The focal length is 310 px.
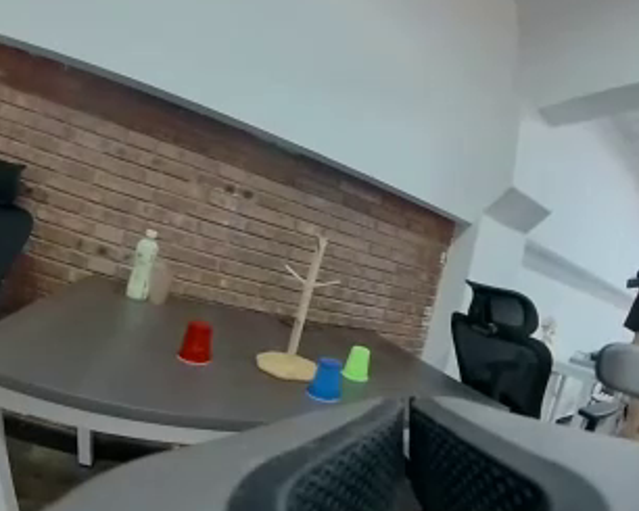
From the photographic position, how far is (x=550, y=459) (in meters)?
0.06

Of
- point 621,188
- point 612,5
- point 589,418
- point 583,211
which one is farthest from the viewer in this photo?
point 621,188

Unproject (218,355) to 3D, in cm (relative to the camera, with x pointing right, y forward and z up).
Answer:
(-24.6, 75.3, -23.7)

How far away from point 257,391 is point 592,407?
48.66 inches

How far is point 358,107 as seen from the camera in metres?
1.24

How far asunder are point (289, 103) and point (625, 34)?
170.1cm

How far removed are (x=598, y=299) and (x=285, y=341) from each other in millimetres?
2948

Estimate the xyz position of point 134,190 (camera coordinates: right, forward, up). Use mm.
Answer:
(-696, 1136, 229)

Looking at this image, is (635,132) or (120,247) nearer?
(120,247)

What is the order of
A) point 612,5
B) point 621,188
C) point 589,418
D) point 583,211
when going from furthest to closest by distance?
point 621,188, point 583,211, point 612,5, point 589,418

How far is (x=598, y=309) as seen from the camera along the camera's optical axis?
2.23 m

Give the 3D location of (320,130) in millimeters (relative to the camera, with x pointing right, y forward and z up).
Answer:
(-9, 1201, 492)

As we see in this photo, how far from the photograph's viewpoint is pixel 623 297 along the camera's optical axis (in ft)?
7.55

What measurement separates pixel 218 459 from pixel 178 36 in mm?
1333

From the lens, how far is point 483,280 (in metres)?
1.48

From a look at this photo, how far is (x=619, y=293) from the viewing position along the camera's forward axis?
2249 millimetres

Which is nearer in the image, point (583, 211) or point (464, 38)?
point (464, 38)

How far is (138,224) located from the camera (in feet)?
3.78

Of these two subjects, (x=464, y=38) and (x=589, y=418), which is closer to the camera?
(x=589, y=418)

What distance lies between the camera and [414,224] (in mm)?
1539

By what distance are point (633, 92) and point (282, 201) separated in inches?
68.06

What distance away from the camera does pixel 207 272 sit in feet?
4.09

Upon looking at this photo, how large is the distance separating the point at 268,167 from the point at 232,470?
129.5 centimetres
